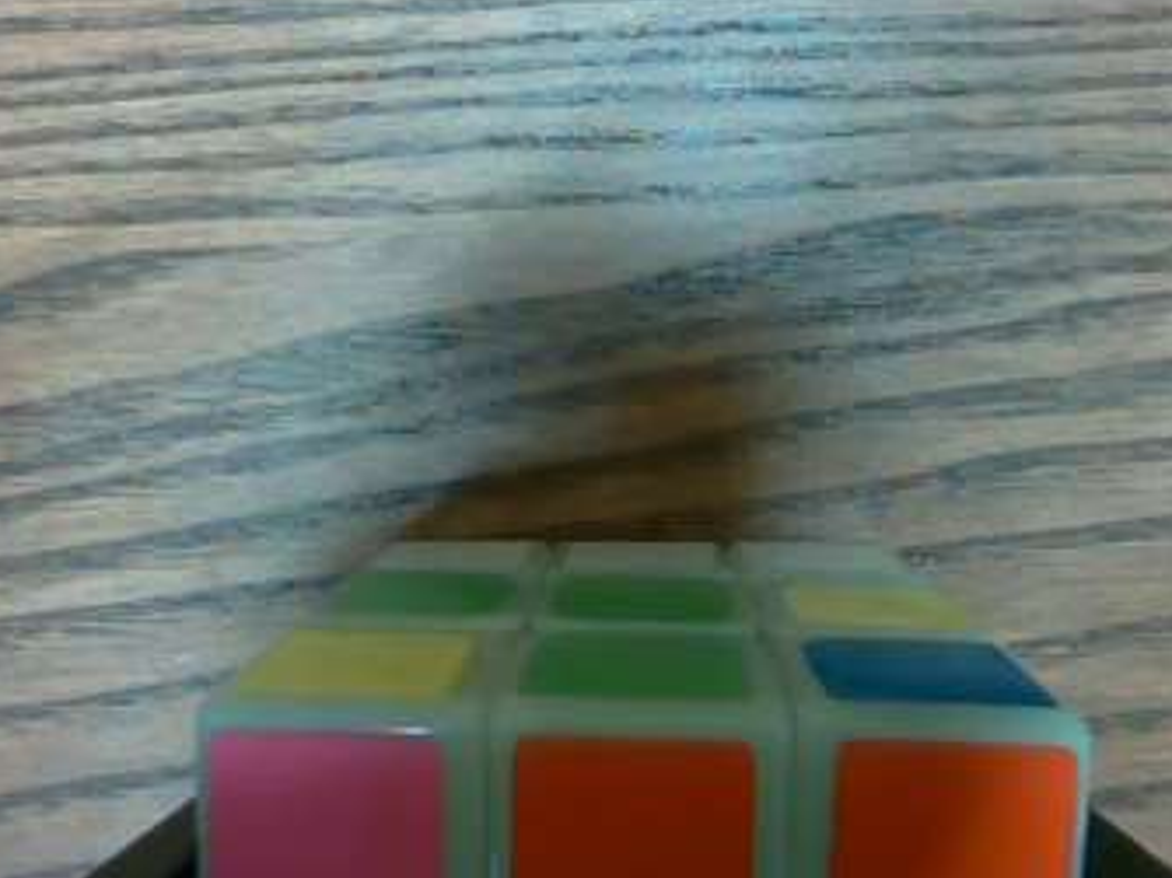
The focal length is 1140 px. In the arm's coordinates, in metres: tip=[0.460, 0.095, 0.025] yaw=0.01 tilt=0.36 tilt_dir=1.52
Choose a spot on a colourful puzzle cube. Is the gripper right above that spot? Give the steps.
Colourful puzzle cube: at (946, 764)
Where the gripper would land: (617, 832)
Error right in the image ≈ 0.020 m
Error up in the image ≈ 0.016 m
Image right, in the arm's axes = (cos(yaw), sin(yaw)) = (cos(0.01), sin(0.01)) = (1.000, 0.010)
Image up, in the arm's axes = (-sin(yaw), cos(yaw)) = (-0.010, 1.000)
Move = error right × image right + error up × image up = 0.020 × (1.000, 0.010) + 0.016 × (-0.010, 1.000) = (0.020, 0.016) m
Target = tip + move = (0.460, 0.095) + (0.020, 0.016) = (0.480, 0.111) m
Distance to move = √(0.020² + 0.016²) = 0.026 m
Lined up (within 0.02 m)? 0.026 ≥ 0.02, so no
